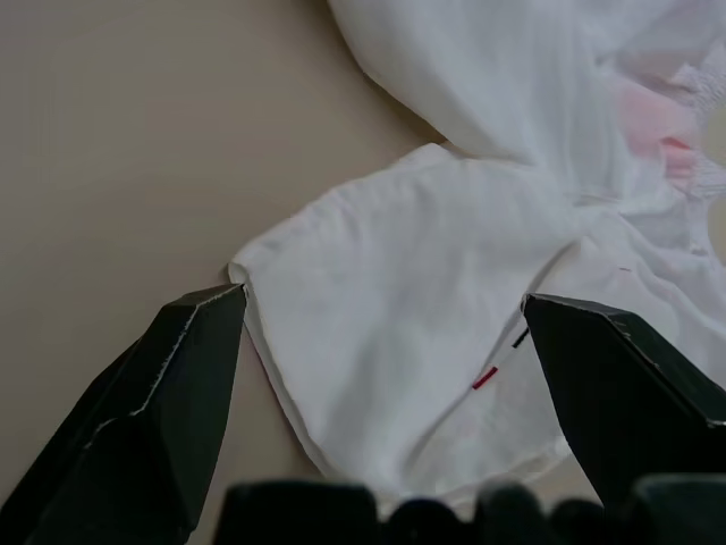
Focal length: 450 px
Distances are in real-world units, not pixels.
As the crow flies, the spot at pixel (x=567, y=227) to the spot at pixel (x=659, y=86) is 6.2 inches.
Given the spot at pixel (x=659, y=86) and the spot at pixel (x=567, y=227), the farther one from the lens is the spot at pixel (x=659, y=86).
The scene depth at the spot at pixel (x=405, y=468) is 6.3 inches.
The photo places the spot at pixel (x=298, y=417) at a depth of 5.4 inches.
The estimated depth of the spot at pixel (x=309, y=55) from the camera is 6.0 inches.
